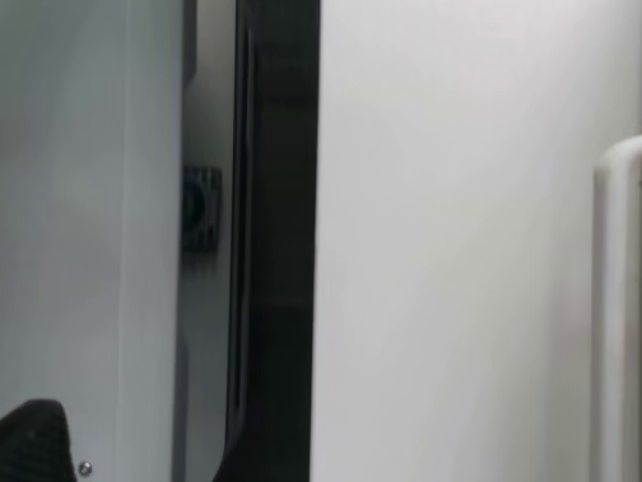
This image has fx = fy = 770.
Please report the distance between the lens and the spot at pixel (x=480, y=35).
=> The spot at pixel (x=480, y=35) sits about 9.9 inches away.
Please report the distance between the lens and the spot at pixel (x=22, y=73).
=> The spot at pixel (x=22, y=73) sits about 10.4 inches away.
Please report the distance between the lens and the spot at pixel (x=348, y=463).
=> The spot at pixel (x=348, y=463) sits about 10.3 inches away.
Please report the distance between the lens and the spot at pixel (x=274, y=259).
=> The spot at pixel (x=274, y=259) sits about 28.5 inches away.
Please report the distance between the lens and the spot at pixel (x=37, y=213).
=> The spot at pixel (x=37, y=213) sits about 10.5 inches away.
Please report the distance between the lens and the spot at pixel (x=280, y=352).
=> The spot at pixel (x=280, y=352) sits about 28.3 inches away.
